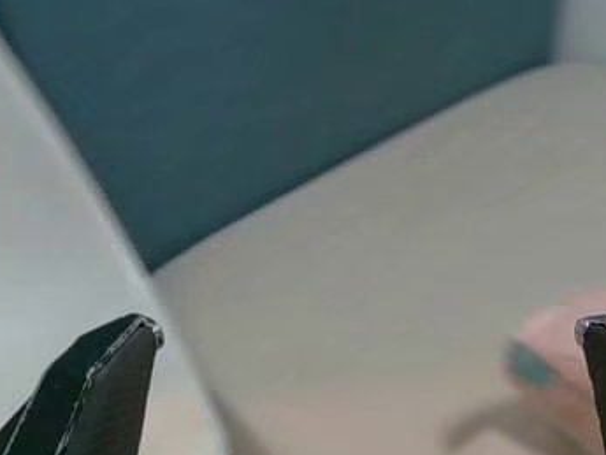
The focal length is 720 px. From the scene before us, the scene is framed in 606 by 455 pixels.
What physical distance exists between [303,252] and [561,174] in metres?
0.335

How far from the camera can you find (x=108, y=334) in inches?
3.91

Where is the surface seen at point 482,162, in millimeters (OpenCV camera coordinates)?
(226, -82, 898)

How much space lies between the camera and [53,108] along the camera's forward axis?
0.748 meters

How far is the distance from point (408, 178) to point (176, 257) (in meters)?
0.298

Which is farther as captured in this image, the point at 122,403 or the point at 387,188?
the point at 387,188

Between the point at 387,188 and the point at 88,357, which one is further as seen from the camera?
the point at 387,188

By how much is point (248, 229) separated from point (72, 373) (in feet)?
2.522

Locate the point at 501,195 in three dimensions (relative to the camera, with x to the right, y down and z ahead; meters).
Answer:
(0.236, -0.037, 0.842)

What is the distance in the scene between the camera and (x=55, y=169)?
743mm

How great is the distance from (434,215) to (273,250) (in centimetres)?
19.1

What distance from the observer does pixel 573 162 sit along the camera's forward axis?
0.882 m

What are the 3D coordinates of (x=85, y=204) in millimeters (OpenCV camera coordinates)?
(-230, -24, 764)

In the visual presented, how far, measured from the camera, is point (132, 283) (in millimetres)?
750

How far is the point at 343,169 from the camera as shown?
928 millimetres

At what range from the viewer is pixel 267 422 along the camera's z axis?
2.010ft

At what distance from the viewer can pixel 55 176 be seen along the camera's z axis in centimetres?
74.4

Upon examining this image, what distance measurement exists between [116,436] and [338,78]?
0.841 meters

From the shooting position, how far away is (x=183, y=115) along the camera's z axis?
822mm

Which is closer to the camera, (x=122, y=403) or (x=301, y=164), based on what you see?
(x=122, y=403)

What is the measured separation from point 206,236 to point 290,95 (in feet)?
0.657
